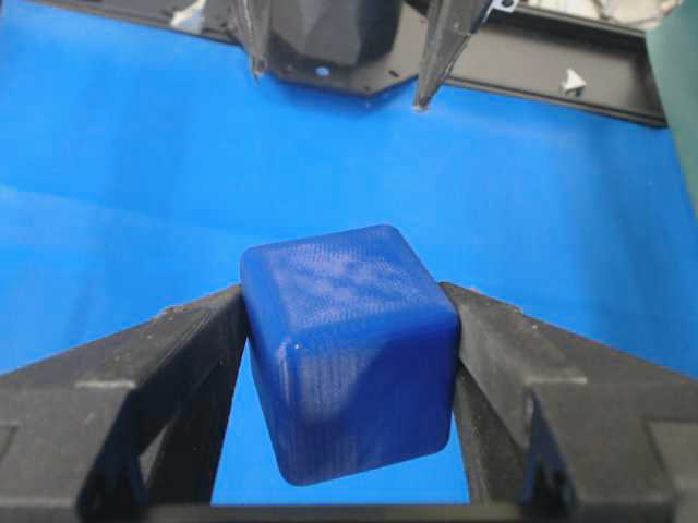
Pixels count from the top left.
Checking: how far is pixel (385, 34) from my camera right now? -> 0.654 metres
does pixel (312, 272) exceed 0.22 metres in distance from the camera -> no
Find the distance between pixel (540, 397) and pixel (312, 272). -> 0.065 metres
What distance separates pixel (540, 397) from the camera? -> 0.095 metres
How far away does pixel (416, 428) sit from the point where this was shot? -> 0.148 metres
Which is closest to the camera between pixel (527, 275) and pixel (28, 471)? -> pixel (28, 471)
